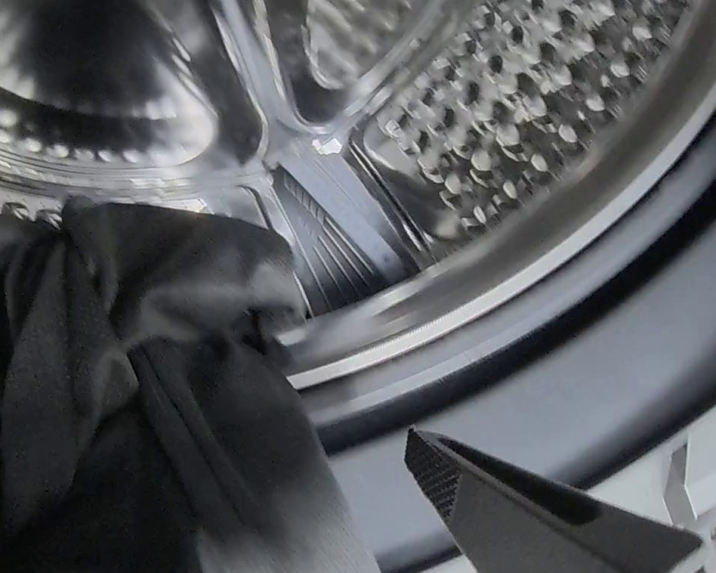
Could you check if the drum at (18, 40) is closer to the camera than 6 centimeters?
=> No.
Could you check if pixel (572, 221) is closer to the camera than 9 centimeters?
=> No.
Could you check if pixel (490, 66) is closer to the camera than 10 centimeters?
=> No.
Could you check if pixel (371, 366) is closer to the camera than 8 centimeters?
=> No.
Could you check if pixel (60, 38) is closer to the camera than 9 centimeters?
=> No.
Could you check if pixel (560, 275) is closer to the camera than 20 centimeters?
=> Yes.
